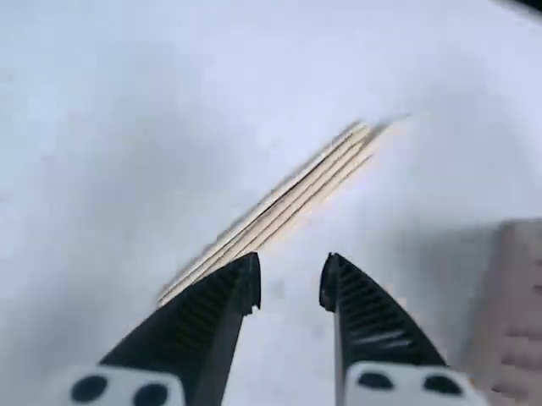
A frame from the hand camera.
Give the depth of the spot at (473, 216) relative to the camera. 27.2 cm.
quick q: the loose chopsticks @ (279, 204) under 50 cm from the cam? Yes.
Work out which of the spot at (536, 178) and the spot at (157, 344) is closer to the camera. The spot at (157, 344).
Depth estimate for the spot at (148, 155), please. 27.3 cm.
